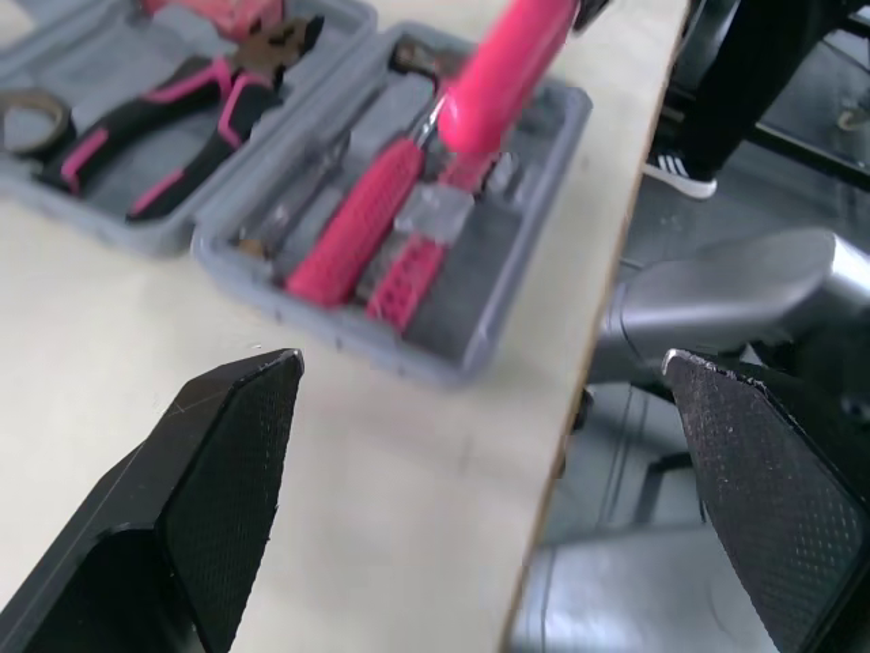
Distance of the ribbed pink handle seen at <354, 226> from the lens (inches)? Its depth is about 8.6 in.
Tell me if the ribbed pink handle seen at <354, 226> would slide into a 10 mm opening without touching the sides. no
